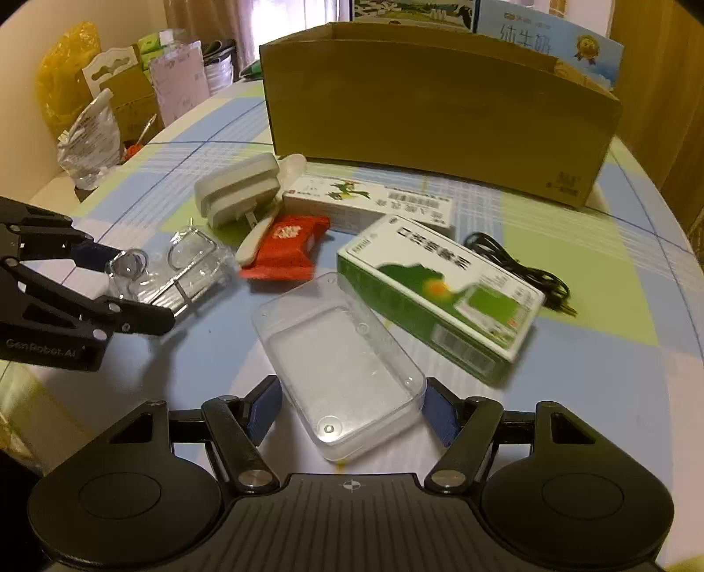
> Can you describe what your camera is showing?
My gripper is at a clear plastic container on a table with a checked cloth, with small boxes, a red packet and a black cable nearby, a large cardboard box behind, and another black gripper at the left holding a clear item.
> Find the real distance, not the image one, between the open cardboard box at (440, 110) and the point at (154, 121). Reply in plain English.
Roughly 44 inches in a straight line.
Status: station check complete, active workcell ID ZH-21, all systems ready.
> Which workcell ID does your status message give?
It's ZH-21.
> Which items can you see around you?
I can see a clear plastic container, a green and white box, a red packet, a black cable, a white plug-like item and a large cardboard box.
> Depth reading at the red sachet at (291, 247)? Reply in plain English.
Its depth is about 8 inches.
